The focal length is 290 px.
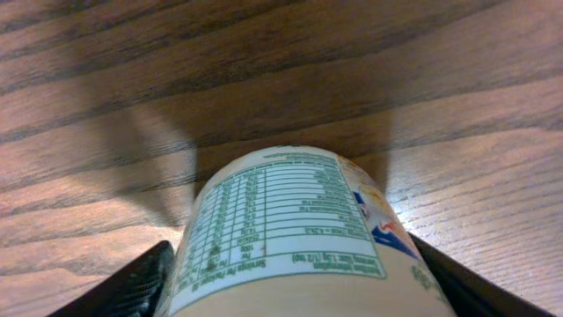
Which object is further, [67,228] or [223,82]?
[67,228]

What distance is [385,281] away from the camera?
0.050 m

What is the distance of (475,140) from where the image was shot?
93 mm

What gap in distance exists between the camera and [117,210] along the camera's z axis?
3.97 inches

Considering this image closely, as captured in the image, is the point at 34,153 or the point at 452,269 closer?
the point at 452,269

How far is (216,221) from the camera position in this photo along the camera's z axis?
0.223 ft

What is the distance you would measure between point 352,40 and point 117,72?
0.065 metres

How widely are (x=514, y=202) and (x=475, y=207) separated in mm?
14

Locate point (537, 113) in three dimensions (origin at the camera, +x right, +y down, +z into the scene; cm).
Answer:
(8.2, -1.4, 8.9)

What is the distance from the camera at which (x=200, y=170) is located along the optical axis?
0.311ft

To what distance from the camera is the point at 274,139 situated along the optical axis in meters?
0.090

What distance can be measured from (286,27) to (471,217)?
3.87 inches

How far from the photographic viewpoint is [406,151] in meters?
0.094

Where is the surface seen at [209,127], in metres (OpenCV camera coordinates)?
(-0.021, -0.009, 0.088)

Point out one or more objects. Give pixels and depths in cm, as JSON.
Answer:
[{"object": "bottle", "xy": [290, 221], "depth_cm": 6.0}]

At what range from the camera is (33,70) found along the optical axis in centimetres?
7.7

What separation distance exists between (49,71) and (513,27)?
0.417 ft
